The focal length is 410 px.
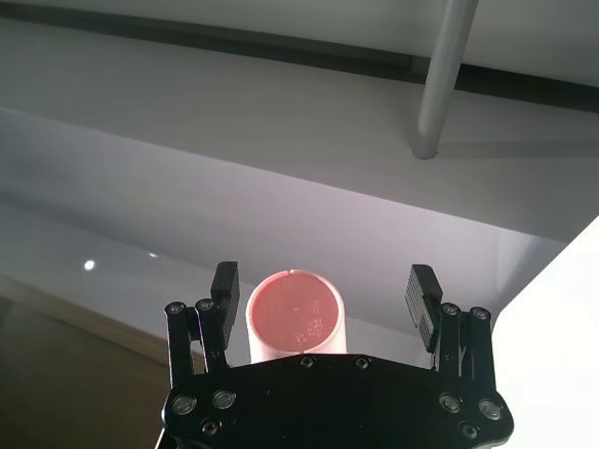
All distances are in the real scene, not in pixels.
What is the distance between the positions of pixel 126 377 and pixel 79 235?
0.557m

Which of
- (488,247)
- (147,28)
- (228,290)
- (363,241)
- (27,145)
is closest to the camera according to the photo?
(228,290)

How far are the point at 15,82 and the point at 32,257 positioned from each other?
622mm

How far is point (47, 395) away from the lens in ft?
3.760

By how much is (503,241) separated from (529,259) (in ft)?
0.209

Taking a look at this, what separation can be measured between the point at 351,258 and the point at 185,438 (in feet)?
2.728

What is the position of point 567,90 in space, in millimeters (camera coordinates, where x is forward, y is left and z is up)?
(888, -592, 296)

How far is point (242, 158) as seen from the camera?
81.2cm

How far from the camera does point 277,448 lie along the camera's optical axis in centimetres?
9.5

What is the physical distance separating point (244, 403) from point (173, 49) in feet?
3.794

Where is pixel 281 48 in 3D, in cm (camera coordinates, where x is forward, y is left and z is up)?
(105.3, 4.7, 46.0)

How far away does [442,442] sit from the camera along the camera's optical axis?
0.098 metres

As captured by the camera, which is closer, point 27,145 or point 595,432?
point 595,432

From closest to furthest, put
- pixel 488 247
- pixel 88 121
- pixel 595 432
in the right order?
1. pixel 595 432
2. pixel 488 247
3. pixel 88 121

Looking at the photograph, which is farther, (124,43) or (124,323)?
(124,323)

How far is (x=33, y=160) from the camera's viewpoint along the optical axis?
1120 mm

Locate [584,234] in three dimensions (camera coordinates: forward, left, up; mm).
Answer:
(520, -368, -13)

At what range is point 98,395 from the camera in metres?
1.129

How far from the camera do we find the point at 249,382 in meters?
0.111

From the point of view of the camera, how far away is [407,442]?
3.84 inches

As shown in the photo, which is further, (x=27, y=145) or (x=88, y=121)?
(x=27, y=145)

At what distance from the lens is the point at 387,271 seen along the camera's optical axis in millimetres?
900

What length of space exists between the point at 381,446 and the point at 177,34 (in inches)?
48.92
